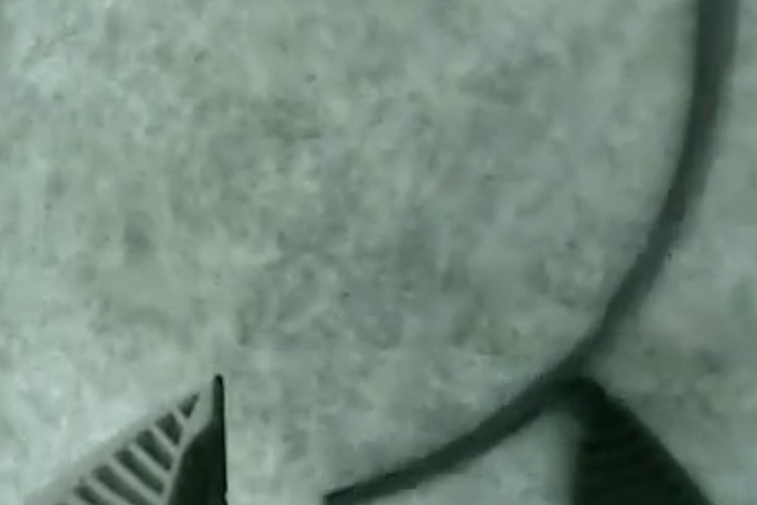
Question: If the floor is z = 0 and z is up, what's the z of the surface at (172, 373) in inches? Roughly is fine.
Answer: It's 0 inches up.

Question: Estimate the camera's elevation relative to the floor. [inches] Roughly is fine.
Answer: It's 5 inches up.

